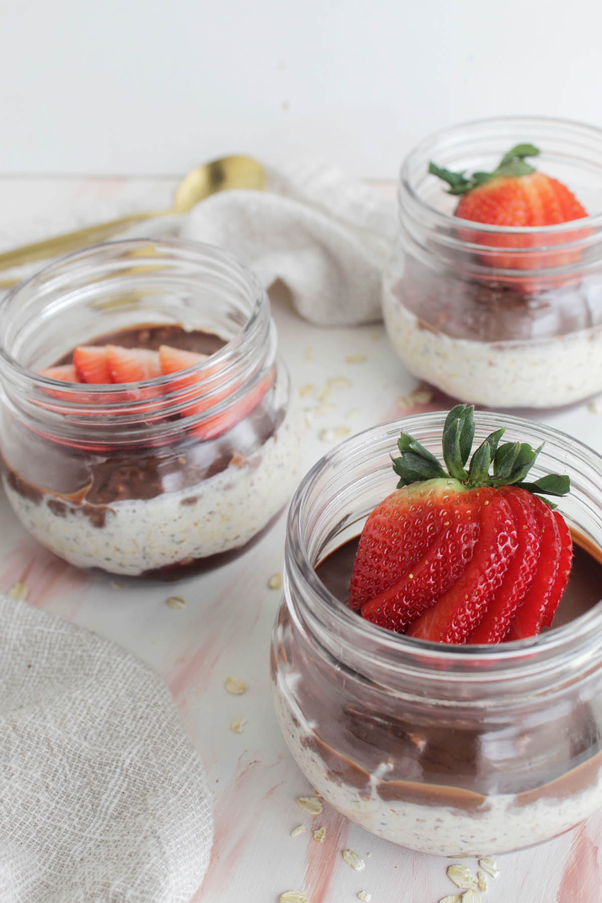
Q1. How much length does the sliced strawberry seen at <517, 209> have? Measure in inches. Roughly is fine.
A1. 2 in

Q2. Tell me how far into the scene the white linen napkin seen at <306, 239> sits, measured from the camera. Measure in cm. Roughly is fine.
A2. 40 cm

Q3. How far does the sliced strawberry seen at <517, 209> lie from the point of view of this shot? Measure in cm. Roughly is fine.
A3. 33 cm

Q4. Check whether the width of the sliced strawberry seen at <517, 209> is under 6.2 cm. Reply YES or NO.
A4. YES

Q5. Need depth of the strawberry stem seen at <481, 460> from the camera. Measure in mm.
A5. 255 mm

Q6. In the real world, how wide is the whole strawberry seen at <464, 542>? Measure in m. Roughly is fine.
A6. 0.04 m

